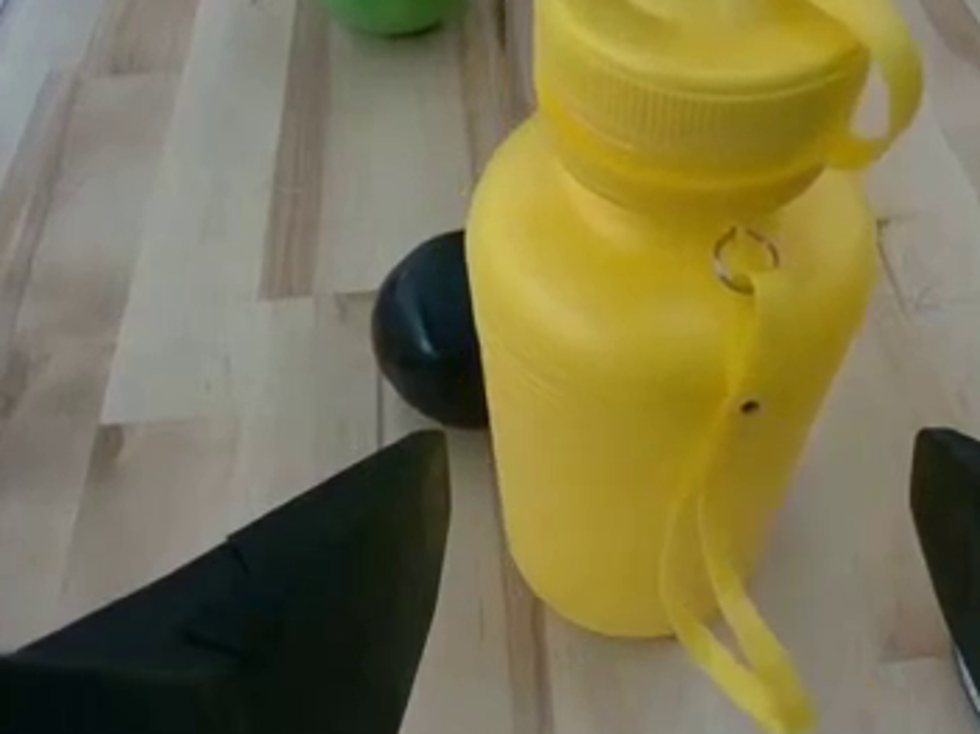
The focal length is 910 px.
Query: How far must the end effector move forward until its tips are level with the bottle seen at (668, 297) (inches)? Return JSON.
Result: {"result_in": 1.2}
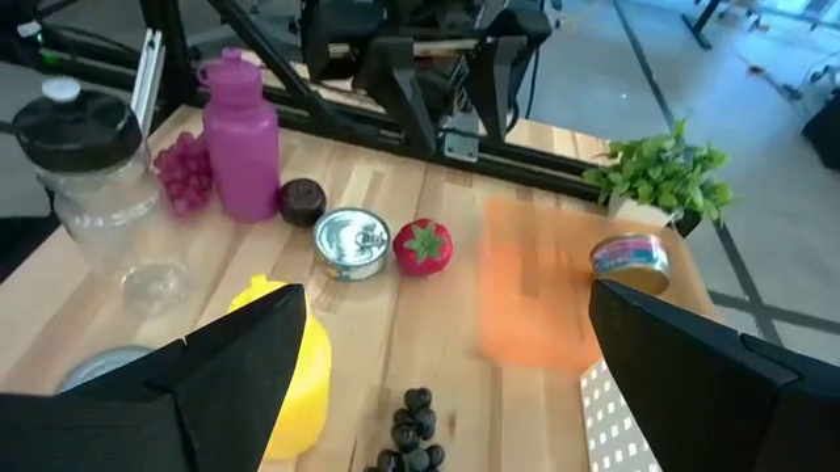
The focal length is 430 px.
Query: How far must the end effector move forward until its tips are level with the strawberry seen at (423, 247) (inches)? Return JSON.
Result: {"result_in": 12.9}
